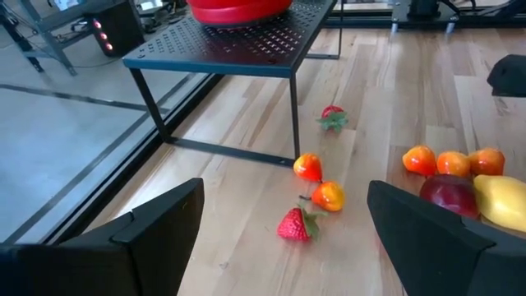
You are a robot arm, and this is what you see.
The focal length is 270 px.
**Question:** fingertips to the strawberry at column 293, row 225, forward component along the tool axis only? In mm, please.
**Answer:** 119 mm

**Question:** Identify whether the strawberry at column 293, row 225 is left or right of the gripper in the image.
**Answer:** right

